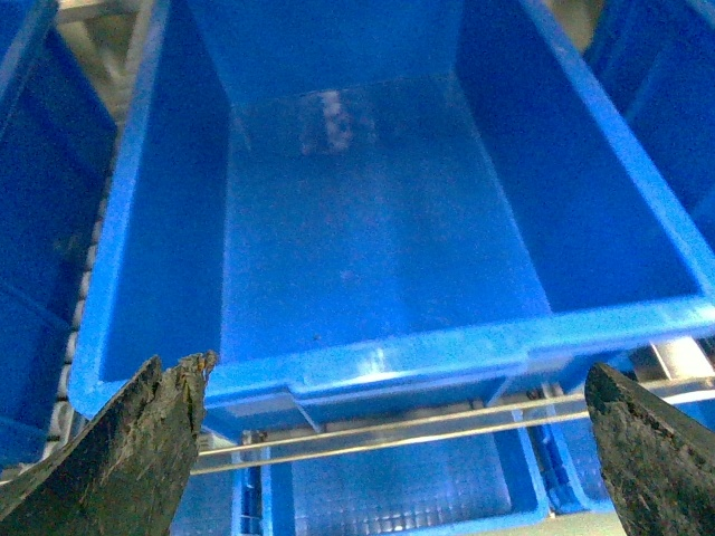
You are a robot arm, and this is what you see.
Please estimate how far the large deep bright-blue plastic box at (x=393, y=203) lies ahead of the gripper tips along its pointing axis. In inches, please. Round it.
15 in
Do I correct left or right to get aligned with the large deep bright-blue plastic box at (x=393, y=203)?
right
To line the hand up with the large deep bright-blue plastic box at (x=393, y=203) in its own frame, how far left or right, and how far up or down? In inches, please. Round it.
1 in to the right, 4 in down
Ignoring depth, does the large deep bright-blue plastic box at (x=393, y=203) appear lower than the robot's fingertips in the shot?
no
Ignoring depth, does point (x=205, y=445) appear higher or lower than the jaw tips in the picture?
lower
